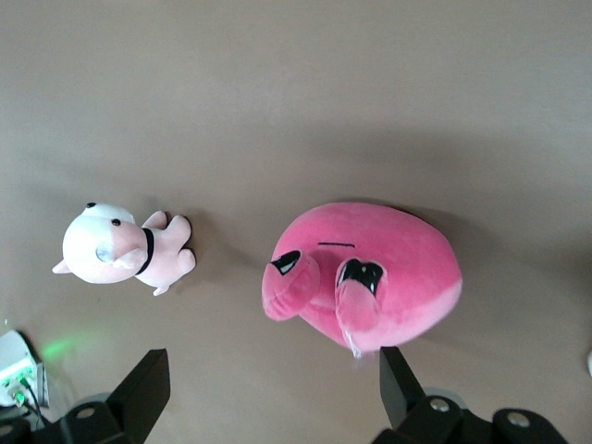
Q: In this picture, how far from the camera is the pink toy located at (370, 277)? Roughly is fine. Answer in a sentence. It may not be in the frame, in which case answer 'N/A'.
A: It's 26 cm away.
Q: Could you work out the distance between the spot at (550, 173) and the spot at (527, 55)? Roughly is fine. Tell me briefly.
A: Roughly 11 cm in a straight line.
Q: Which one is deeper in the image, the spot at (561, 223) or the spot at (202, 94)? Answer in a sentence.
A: The spot at (202, 94) is further away.
